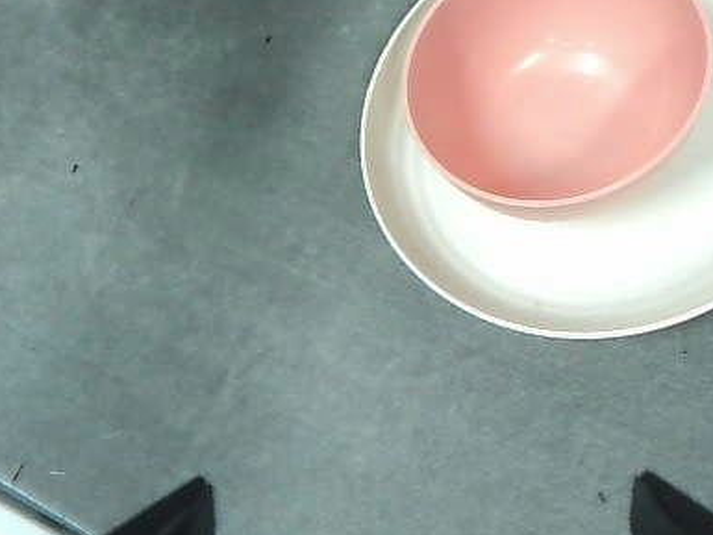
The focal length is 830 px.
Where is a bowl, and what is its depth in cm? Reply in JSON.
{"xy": [560, 63], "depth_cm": 39.8}
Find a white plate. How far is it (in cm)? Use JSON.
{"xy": [637, 260], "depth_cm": 35.7}
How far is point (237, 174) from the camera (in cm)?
42.8
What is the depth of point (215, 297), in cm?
40.8
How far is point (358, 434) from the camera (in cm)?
36.6
